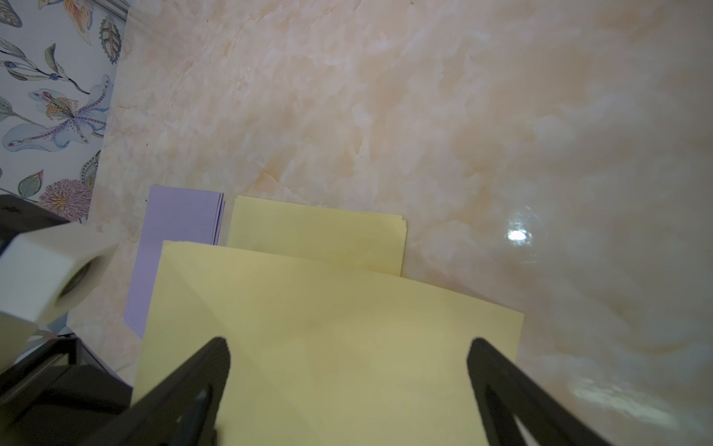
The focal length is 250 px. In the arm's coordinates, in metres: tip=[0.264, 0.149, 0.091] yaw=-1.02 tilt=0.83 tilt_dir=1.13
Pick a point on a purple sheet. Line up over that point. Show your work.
Purple sheet: at (184, 212)
Where the gripper would land: (413, 321)
Error right in the image ≈ -0.312 m
Error up in the image ≈ 0.100 m
Image right, in the arm's axes = (cos(yaw), sin(yaw)) = (cos(-1.02), sin(-1.02)) = (0.523, -0.852)
Image up, in the arm's axes = (-sin(yaw), cos(yaw)) = (0.852, 0.523)
Move = error right × image right + error up × image up = -0.312 × (0.523, -0.852) + 0.100 × (0.852, 0.523) = (-0.078, 0.318) m
New position = tip + move = (0.264, 0.149) + (-0.078, 0.318) = (0.186, 0.467) m
Distance to move = √((-0.078)² + 0.318²) = 0.327 m
Lined up already (within 0.02 m)? 0.327 ≥ 0.02, so no
